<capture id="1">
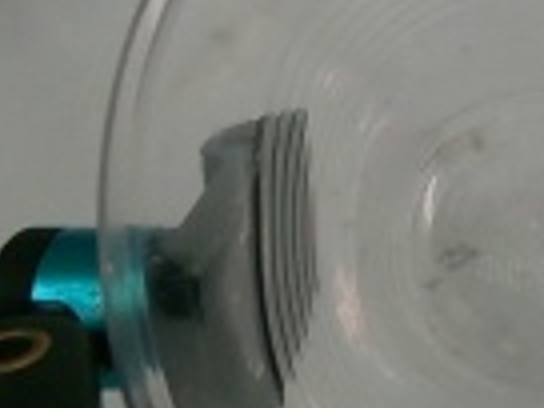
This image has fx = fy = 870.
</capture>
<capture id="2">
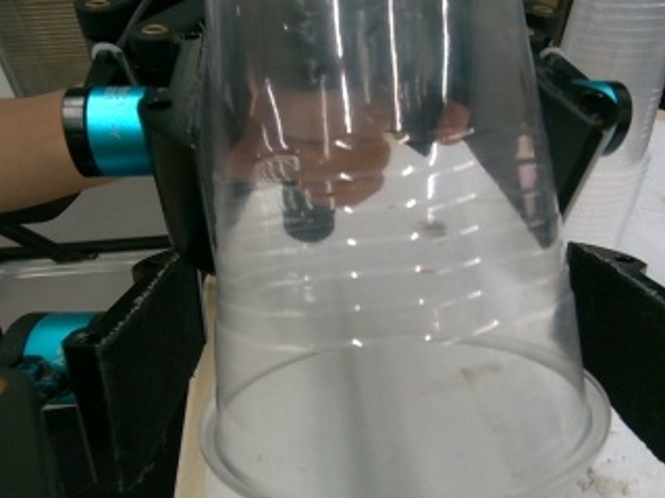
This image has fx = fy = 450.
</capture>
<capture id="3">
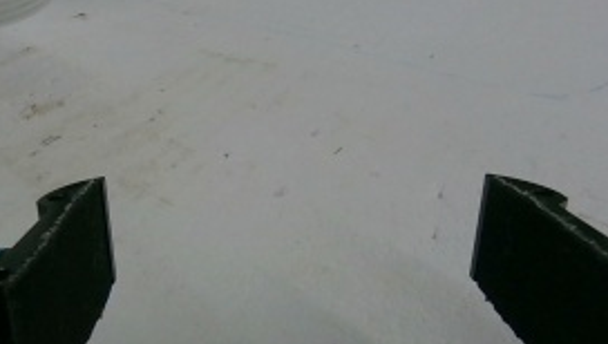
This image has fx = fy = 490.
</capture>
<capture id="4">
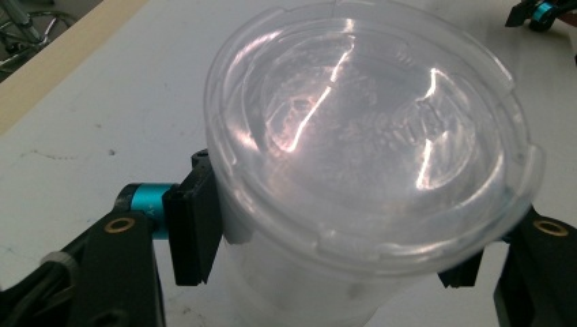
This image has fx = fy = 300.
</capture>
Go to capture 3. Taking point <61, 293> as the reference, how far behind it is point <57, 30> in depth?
around 0.222 metres
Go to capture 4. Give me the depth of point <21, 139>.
around 0.245 metres
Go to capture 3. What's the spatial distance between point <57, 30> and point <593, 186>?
around 0.297 metres
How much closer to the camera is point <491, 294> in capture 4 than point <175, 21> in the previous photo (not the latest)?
0.087 metres
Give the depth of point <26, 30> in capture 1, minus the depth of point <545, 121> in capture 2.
0.209 metres
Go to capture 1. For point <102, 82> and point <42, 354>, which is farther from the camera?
point <102, 82>
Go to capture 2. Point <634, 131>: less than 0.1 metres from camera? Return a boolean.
false
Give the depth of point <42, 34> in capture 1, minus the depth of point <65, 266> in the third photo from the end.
-1.298 metres
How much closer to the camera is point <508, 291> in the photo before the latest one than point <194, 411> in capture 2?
0.150 metres
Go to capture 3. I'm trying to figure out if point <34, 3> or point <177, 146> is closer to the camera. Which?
point <177, 146>
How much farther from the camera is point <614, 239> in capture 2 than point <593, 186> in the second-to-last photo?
0.103 metres
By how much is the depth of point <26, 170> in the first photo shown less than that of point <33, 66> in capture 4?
0.047 metres
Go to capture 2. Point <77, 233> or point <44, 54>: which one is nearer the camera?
point <77, 233>
